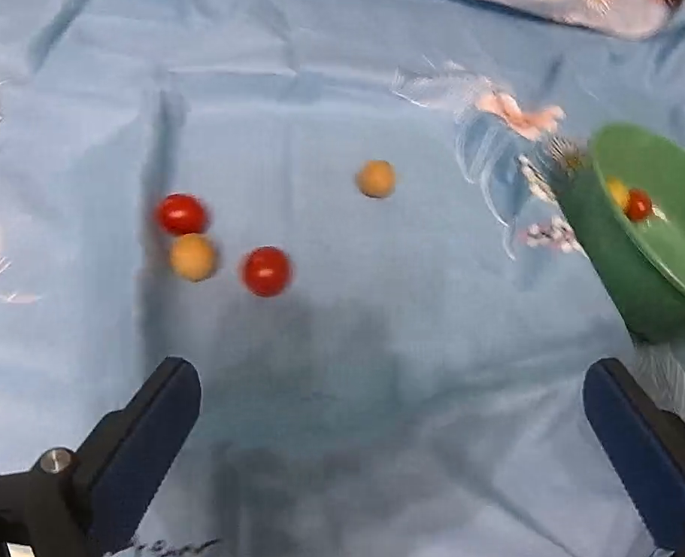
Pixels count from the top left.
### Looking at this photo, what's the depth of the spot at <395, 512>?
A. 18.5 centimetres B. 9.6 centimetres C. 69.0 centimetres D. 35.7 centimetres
A

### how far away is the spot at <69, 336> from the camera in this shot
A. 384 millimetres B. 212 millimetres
B

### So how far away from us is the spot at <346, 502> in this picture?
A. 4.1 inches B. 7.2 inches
B

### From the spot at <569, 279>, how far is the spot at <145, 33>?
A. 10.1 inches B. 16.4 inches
B

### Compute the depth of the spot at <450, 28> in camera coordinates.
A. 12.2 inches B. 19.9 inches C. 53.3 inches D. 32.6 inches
B

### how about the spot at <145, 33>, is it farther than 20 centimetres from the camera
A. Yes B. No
A

